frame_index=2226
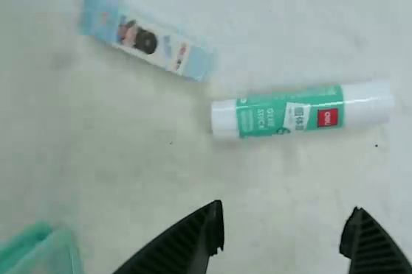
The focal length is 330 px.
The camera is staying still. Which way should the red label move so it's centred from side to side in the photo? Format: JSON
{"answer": "left"}
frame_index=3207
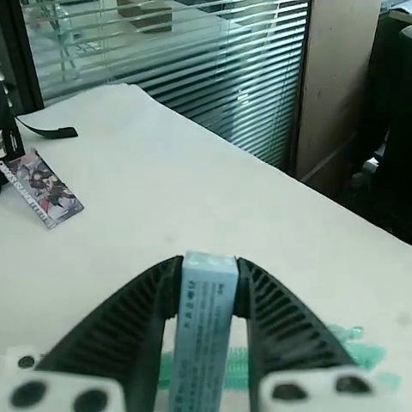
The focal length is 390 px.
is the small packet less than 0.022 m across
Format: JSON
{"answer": false}
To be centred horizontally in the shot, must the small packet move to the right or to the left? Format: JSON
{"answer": "right"}
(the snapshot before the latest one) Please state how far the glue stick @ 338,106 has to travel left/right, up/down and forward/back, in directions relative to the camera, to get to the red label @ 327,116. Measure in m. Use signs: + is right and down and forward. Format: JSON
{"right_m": -0.005, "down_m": 0.004, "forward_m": 0.002}
